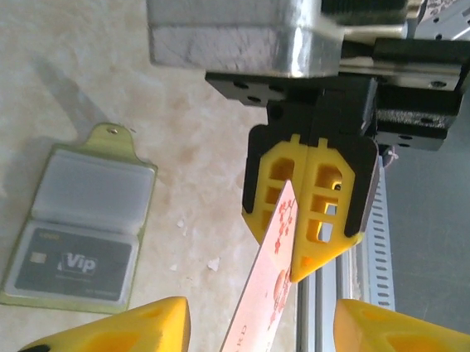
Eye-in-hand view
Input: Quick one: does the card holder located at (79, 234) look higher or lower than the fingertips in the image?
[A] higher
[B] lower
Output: [A]
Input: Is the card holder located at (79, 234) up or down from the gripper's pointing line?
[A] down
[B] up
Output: [A]
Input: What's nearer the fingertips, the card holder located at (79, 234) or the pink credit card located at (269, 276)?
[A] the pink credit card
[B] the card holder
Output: [A]
